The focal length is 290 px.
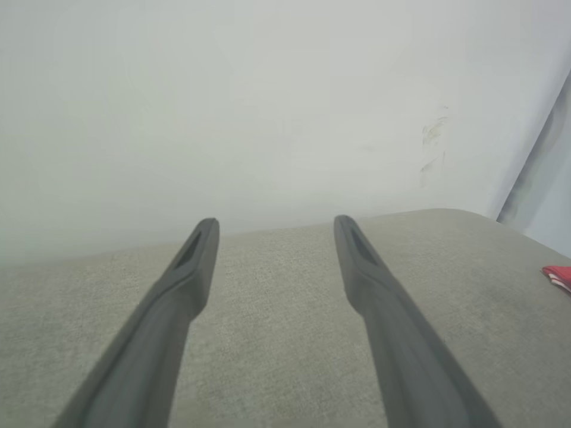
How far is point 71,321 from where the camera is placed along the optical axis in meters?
0.22

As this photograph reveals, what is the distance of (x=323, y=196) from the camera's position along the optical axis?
0.62 metres

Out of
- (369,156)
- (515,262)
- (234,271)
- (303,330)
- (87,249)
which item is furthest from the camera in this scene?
(369,156)

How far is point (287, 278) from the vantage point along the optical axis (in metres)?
0.30

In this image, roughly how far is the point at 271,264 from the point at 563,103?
3.425ft

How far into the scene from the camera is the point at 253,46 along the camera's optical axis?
424 millimetres

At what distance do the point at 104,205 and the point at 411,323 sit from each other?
48.0cm

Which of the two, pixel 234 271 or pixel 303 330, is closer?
pixel 303 330

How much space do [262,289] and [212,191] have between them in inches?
10.77

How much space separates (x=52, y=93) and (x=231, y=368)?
38.6 cm

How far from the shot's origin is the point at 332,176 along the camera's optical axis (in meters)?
0.61

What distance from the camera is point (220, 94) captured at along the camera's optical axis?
0.44 metres

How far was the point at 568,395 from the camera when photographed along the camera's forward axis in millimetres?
212

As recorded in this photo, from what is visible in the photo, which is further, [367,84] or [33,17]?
[367,84]

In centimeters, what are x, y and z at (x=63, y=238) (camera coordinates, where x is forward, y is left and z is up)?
(43.3, 33.2, -3.6)

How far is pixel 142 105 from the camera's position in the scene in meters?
0.40

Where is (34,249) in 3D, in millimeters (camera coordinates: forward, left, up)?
(424, 368, -53)
